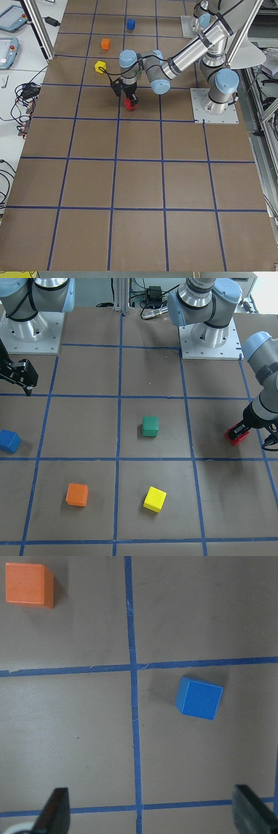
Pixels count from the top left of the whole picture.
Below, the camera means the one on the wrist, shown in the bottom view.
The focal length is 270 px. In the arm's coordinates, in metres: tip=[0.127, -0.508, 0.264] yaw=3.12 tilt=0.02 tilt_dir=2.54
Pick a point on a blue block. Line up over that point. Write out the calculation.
Blue block: pixel (199, 698)
Where the gripper would land: (134, 710)
Gap right in the picture ~ 0.089 m
Gap up in the picture ~ 0.025 m
Picture right, in the arm's axes = (cos(yaw), sin(yaw)) = (cos(3.12), sin(3.12)) = (-1.000, 0.022)
Picture up, in the arm's axes = (-sin(yaw), cos(yaw)) = (-0.022, -1.000)
Move = gap right * picture right + gap up * picture up = 0.089 * (-1.000, 0.022) + 0.025 * (-0.022, -1.000) = (-0.090, -0.023) m
New position = tip + move = (0.127, -0.508) + (-0.090, -0.023) = (0.037, -0.531) m
Length of the move = sqrt((-0.090)**2 + (-0.023)**2) = 0.093 m
Lined up to begin with (within 0.02 m)? 0.093 >= 0.02, so no
